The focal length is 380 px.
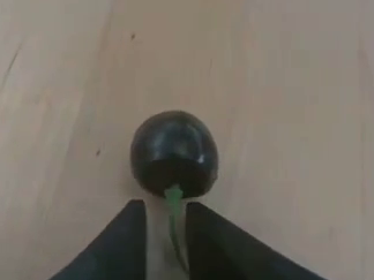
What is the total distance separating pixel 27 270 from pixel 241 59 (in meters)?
0.098

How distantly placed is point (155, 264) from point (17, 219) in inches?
1.57

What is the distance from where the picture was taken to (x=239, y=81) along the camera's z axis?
5.21 inches

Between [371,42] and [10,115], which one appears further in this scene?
[371,42]

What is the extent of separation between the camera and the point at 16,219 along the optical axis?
0.096 metres

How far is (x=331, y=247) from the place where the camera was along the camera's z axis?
0.385 ft

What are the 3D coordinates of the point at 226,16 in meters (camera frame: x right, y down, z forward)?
(0.014, -0.045, 0.144)

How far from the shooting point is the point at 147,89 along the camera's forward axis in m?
0.122

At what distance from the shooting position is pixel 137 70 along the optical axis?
124 mm

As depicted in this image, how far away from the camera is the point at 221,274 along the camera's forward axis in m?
0.077

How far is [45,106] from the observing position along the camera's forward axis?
0.365 ft

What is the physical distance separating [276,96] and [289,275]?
78 mm

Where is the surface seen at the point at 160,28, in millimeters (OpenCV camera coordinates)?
(-10, -39, 134)

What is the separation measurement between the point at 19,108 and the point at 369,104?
0.119 m

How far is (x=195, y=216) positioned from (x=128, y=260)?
0.027m

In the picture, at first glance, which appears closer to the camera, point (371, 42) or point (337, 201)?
point (337, 201)

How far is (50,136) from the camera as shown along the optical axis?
0.353ft

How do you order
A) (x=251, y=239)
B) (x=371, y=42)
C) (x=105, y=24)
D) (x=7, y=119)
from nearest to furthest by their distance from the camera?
1. (x=251, y=239)
2. (x=7, y=119)
3. (x=105, y=24)
4. (x=371, y=42)

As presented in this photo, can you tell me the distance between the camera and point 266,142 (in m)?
0.125

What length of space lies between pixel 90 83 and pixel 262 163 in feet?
0.196

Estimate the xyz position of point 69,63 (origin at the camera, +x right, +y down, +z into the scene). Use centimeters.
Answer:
(-3.9, -2.5, 12.0)

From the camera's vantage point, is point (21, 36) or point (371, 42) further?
point (371, 42)

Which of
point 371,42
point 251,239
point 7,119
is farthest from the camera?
point 371,42
